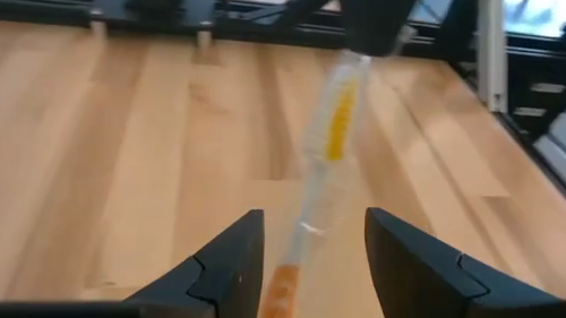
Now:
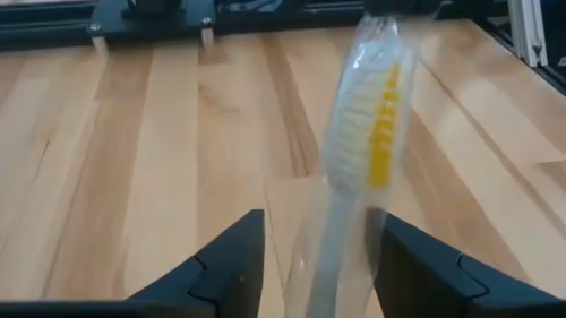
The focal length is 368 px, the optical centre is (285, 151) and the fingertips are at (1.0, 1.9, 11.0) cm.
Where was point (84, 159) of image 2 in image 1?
[73, 136]
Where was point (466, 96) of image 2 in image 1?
[432, 129]
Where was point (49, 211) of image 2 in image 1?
[33, 183]
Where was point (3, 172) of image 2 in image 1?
out of view
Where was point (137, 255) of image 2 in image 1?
[116, 238]
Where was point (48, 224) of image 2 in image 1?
[31, 196]
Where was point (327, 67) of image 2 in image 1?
[312, 84]
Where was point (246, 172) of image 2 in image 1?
[227, 170]
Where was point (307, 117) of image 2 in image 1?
[288, 127]
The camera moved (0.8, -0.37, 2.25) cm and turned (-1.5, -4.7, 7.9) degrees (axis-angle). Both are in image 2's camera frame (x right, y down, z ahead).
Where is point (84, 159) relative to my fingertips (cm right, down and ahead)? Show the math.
In image 1: (73, 136)
Lens distortion: small
Corrected for the turn = (73, 136) rotated by (1.5, 4.7, -7.9) degrees = (111, 153)
Parallax in x = 111 - 84 = 27 px
Pixels from centre = 111 - 285 = -174 px
Depth = (focal length · move right - pixels from centre · move ahead) / parallax = (368 · 0.8 - (-174) · 2.25) / 27 = (294.4 - (-391.5)) / 27 = 685.9 / 27 = 25.4 cm
Right of the camera = (x - centre x) · depth / focal length = (84 - 285) · 25.4 / 368 = -13.9 cm
Down from the camera = (y - centre y) · depth / focal length = (159 - 151) · 25.4 / 368 = 0.6 cm
From the fingertips = (right, down, depth) - fingertips = (-13.9, 0.6, 25.4) - (1.0, 1.9, 11.0) = (-14.9, -1.3, 14.4) cm
Is that point where the fingertips would close? no
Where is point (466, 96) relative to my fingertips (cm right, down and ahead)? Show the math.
In image 1: (432, 129)
Lens distortion: small
Corrected for the turn = (432, 129) rotated by (1.5, 4.7, -7.9) degrees = (463, 95)
Parallax in x = 463 - 466 = -3 px, too small to triangulate
Depth by eye ≈ 32.0 cm
Right of the camera ≈ 15.9 cm
Down from the camera ≈ -4.8 cm
From the fingertips = (right, down, depth) - fingertips = (15.9, -4.8, 32.0) - (1.0, 1.9, 11.0) = (14.9, -6.7, 21.0) cm
Is that point where the fingertips would close? no
